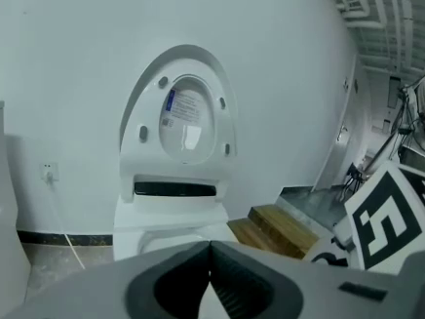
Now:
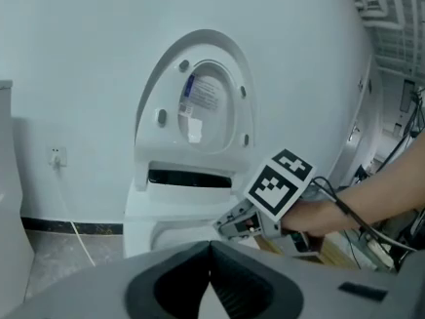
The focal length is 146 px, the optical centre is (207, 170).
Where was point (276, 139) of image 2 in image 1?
[258, 146]
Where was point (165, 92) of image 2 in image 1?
[145, 108]
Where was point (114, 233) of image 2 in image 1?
[107, 244]
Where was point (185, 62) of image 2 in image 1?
[164, 79]
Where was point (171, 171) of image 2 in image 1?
[155, 182]
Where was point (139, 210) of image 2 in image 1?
[127, 221]
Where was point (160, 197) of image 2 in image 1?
[146, 208]
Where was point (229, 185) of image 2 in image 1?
[214, 193]
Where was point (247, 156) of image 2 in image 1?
[229, 165]
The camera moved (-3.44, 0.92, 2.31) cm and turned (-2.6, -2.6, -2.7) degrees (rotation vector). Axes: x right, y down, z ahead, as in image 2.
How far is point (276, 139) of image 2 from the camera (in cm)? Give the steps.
Match in image 1: (258, 146)
Lens distortion: too large to triangulate
Depth by eye ≈ 86.7 cm
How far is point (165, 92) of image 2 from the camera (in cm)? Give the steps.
Match in image 1: (145, 108)
Lens distortion: too large to triangulate
Depth by eye ≈ 35.9 cm
